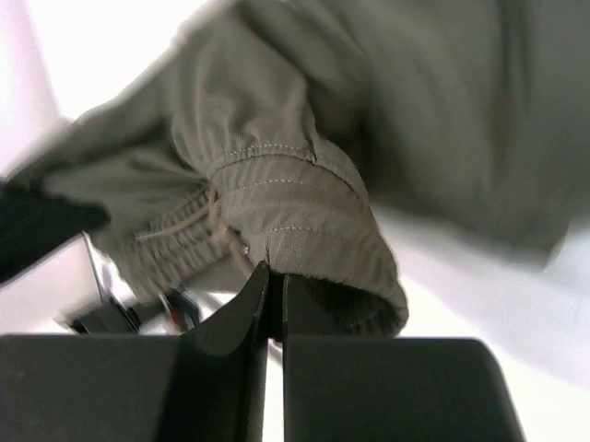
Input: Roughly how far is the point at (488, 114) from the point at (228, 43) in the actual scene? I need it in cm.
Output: 15.1
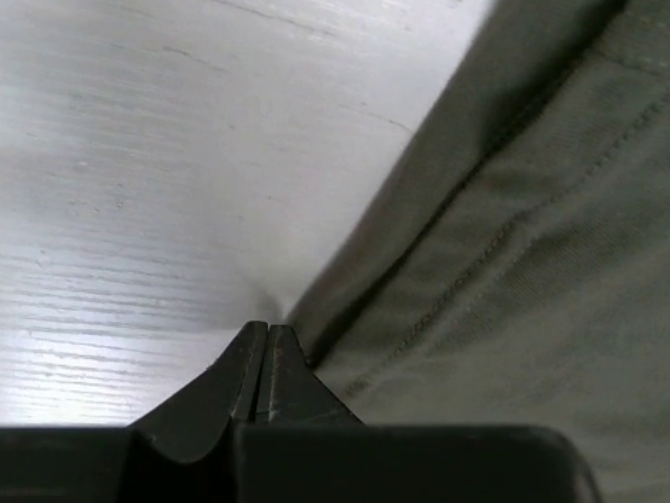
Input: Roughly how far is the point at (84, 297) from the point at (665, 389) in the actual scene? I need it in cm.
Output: 18.4
